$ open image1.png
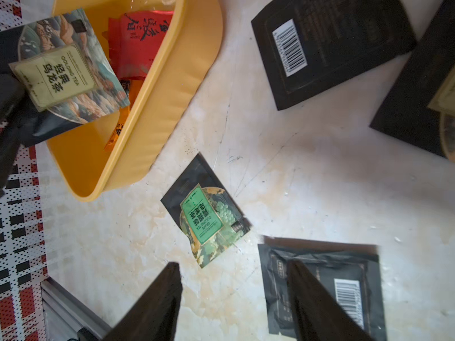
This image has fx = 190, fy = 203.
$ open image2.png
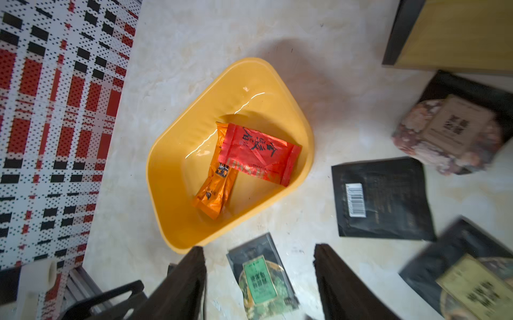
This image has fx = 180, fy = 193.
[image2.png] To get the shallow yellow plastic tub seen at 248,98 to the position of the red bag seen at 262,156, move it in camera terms 2 centimetres to the right, 8 centimetres down and 4 centimetres back.
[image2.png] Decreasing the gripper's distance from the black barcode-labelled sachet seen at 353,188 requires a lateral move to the right.
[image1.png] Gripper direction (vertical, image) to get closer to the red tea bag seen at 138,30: up.
